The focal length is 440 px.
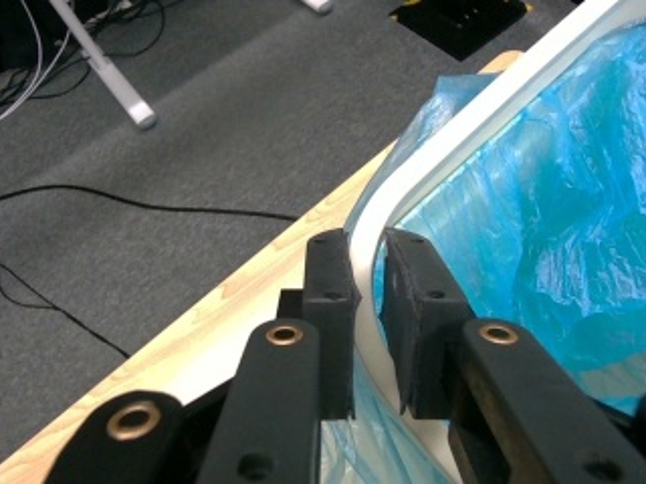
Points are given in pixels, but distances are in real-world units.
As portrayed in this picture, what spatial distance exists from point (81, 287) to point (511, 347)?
132.7 centimetres

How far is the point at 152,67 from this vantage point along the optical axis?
1559 millimetres

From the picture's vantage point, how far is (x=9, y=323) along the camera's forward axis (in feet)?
3.841

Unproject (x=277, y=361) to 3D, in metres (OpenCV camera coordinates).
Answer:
(-0.007, 0.018, 0.065)

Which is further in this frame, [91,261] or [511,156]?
[91,261]

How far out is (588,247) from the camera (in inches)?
5.85

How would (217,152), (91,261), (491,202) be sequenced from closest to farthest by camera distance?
(491,202), (91,261), (217,152)

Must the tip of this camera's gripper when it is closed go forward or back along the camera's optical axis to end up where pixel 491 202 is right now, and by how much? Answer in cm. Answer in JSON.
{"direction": "forward", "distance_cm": 3.2}

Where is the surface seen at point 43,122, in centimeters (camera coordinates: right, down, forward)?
(-96.7, -41.5, 150.4)

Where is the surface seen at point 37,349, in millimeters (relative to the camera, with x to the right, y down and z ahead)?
(-742, 281, 1127)

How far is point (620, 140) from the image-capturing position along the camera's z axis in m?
0.146

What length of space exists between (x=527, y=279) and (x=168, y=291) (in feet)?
3.667

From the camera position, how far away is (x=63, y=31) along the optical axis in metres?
1.567

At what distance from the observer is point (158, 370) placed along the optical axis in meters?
0.426

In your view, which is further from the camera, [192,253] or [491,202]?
[192,253]

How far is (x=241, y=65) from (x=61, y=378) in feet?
3.612

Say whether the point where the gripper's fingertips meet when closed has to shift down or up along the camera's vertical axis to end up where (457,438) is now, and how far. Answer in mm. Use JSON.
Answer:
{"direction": "down", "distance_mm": 25}

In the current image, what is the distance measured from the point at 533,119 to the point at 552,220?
36mm

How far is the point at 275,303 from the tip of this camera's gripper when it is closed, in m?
0.336

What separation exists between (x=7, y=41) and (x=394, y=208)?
6.425 ft

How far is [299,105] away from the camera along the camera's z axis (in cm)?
138.5

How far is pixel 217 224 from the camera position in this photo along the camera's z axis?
1.230m

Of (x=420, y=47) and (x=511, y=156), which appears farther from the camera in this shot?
(x=420, y=47)

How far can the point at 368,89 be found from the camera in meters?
1.379

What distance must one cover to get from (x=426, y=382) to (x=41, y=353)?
130.6 cm

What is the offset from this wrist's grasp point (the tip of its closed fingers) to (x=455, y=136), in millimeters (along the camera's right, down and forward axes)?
(29, -39, 13)

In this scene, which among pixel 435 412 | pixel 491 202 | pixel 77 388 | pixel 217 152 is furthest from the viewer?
pixel 217 152
